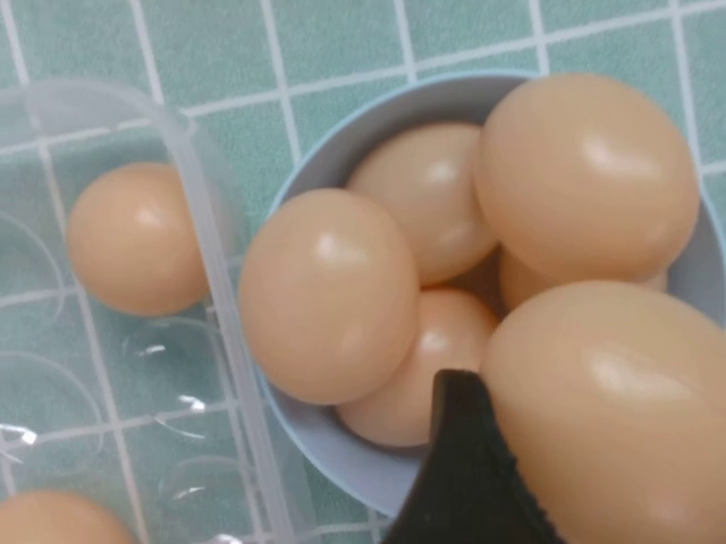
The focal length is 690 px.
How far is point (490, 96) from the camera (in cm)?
18.5
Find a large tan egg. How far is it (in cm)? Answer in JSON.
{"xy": [329, 282], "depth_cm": 15.4}
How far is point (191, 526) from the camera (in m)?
0.245
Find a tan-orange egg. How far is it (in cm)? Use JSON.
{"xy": [134, 255], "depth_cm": 19.0}
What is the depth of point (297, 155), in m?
0.232
